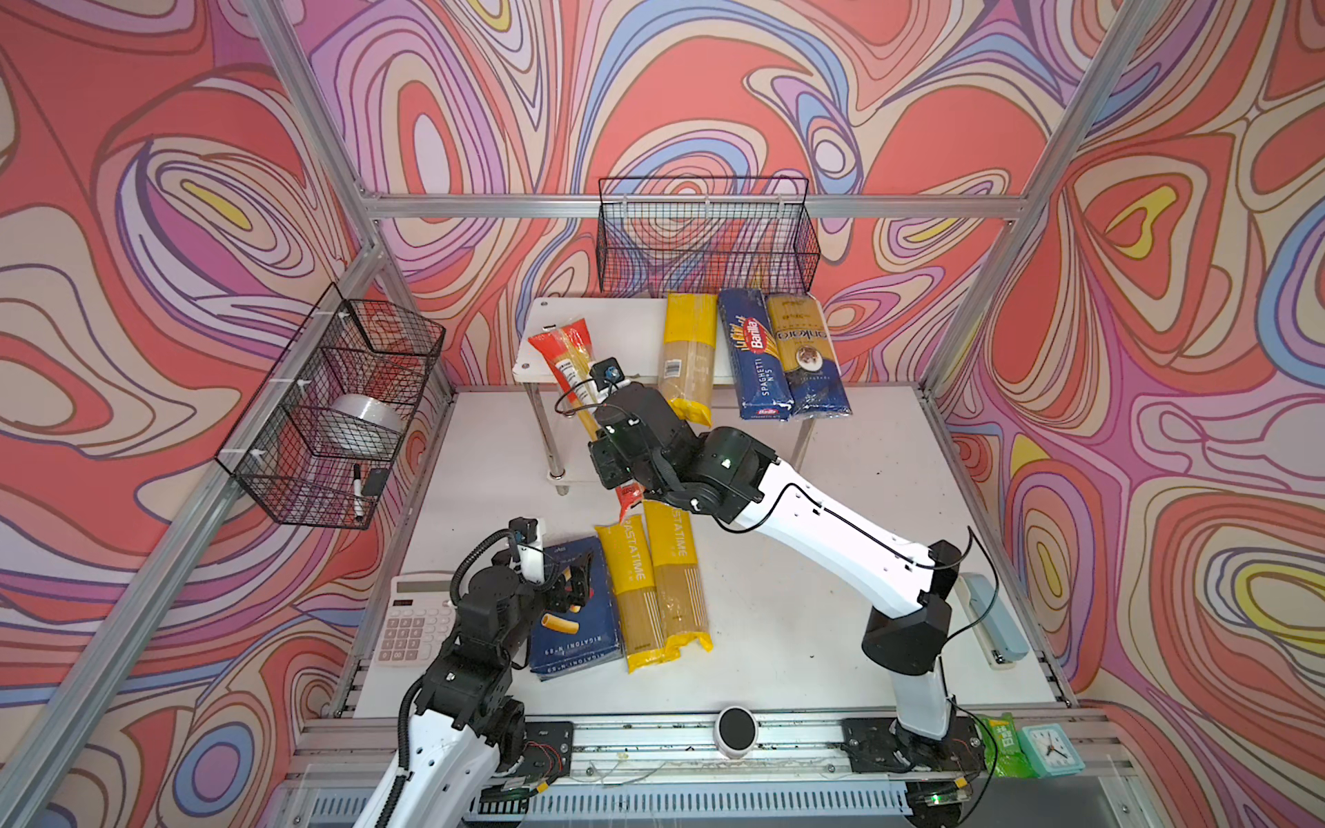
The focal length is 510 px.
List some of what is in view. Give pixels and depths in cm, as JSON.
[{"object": "blue clear spaghetti bag", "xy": [817, 390], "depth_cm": 70.6}, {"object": "blue Barilla spaghetti box", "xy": [764, 392], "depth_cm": 69.1}, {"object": "round black white sensor", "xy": [736, 727], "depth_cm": 72.4}]
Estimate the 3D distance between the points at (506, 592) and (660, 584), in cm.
36.2
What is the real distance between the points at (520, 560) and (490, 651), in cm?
11.8
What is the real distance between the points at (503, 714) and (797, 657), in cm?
46.7
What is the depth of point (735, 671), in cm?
82.4
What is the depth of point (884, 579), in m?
0.457
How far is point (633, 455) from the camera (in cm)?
50.4
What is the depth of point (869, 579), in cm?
46.6
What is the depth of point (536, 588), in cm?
68.4
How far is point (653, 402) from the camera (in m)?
0.477
